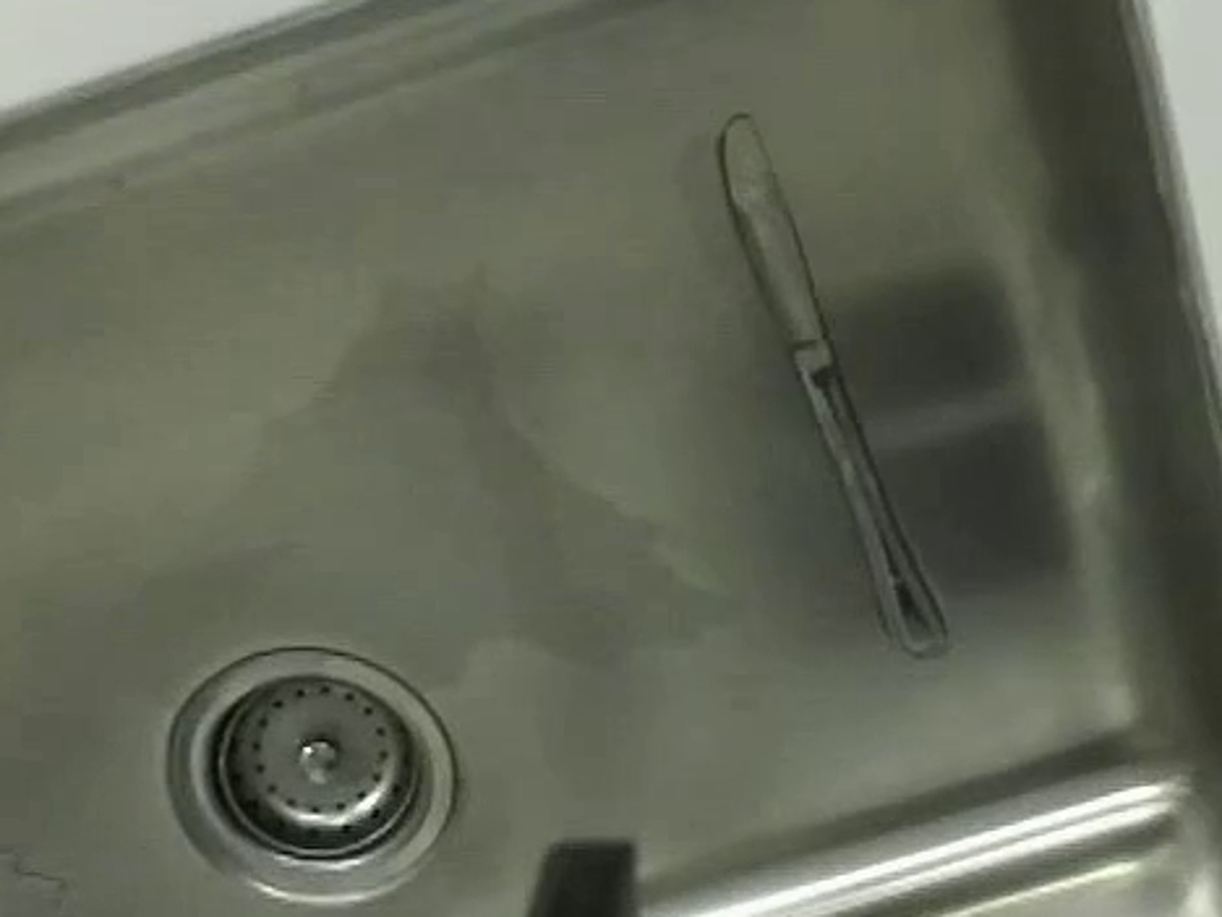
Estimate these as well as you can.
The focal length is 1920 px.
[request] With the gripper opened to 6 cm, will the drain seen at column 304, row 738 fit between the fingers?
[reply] no
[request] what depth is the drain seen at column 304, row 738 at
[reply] 779 mm
